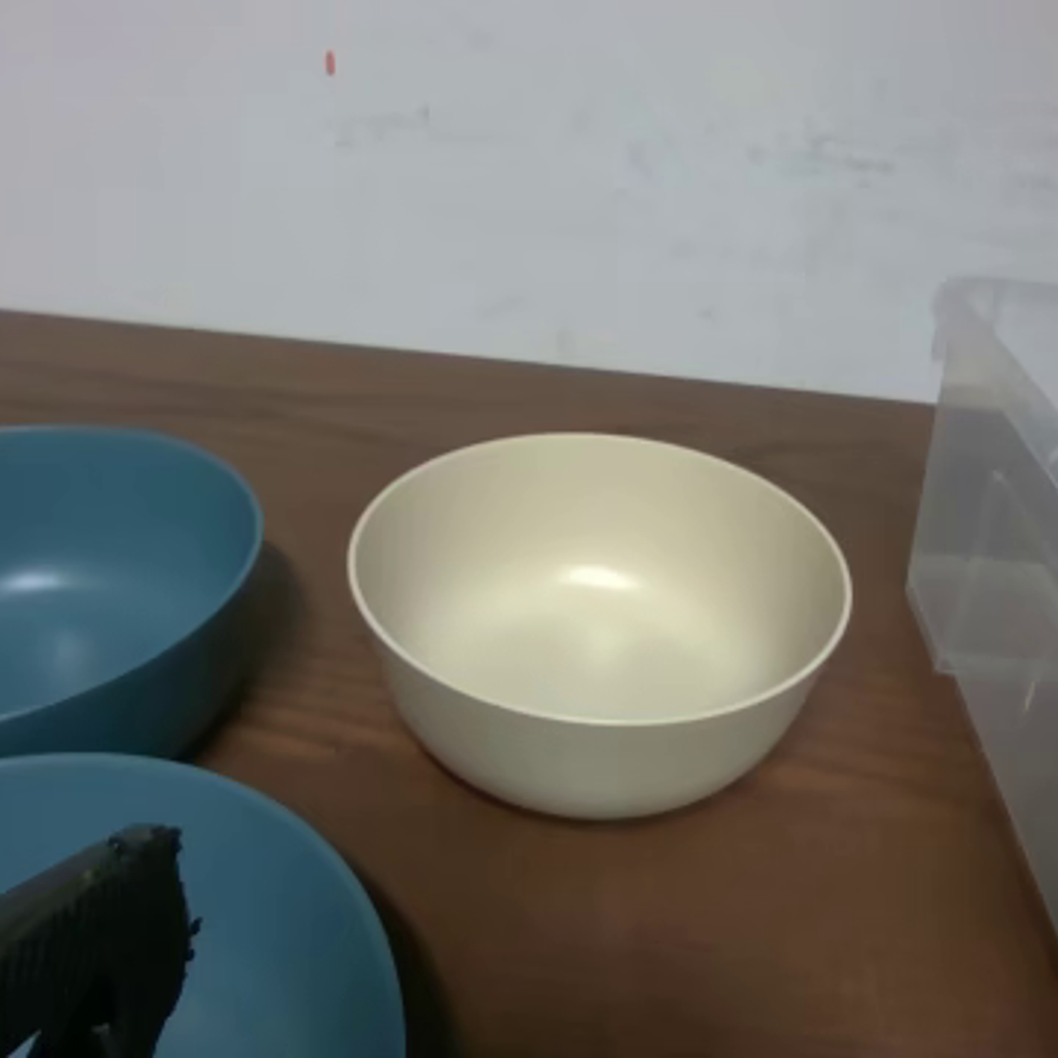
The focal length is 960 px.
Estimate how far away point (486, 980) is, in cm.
25.8
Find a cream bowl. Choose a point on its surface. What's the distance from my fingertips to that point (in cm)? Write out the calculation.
Where the fingertips would meet: pixel (615, 868), depth ≈ 9.5 cm
Cream bowl: pixel (601, 586), depth ≈ 40.0 cm
Forward = object depth - fingertip depth = 40.0 - 9.5 = 30.5 cm
Right of the fingertips ≈ -0.9 cm
Down from the fingertips ≈ -1.1 cm
Distance = √(forward² + right² + down²) = √(30.5² + (-0.9)² + (-1.1)²) = 30.5 cm
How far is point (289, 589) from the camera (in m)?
0.397
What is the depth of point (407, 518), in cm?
34.7
